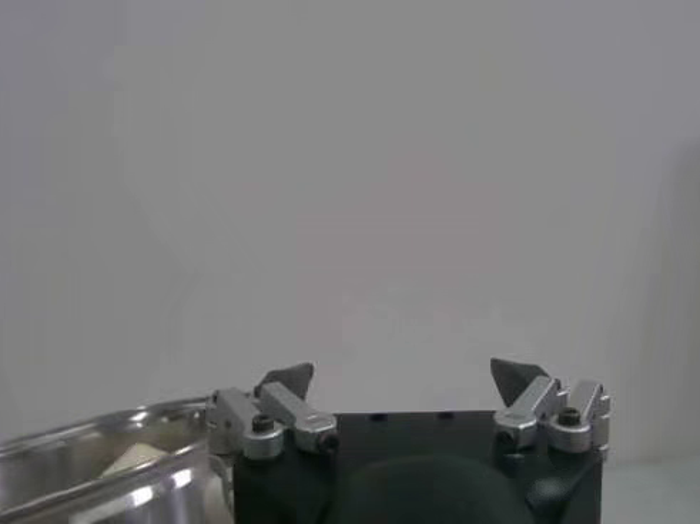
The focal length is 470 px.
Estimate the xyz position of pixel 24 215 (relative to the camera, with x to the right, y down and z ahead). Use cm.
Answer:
(-41.7, -5.9, 64.0)

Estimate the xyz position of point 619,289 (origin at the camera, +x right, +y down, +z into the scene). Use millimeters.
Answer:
(357, 37, 590)

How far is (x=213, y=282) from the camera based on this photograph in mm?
627

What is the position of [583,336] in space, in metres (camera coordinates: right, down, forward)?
(0.309, 0.099, 0.593)

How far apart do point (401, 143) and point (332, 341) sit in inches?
11.11

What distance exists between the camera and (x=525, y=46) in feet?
2.059

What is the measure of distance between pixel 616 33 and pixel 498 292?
1.287ft

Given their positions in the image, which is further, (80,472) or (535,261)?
(535,261)

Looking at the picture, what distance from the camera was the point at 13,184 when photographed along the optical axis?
25.44 inches

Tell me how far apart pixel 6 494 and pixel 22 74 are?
52.4cm

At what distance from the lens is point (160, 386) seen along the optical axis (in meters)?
0.618

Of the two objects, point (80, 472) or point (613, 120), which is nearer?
point (80, 472)

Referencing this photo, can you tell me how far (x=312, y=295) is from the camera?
0.622m

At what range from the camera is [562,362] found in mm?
595

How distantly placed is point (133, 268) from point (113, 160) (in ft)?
0.477

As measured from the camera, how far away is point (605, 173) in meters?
0.604

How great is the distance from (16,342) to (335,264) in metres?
0.418

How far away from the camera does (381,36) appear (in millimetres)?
646

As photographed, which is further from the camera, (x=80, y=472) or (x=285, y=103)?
(x=285, y=103)

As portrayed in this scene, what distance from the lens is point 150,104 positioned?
25.53 inches

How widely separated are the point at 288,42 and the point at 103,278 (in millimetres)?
397
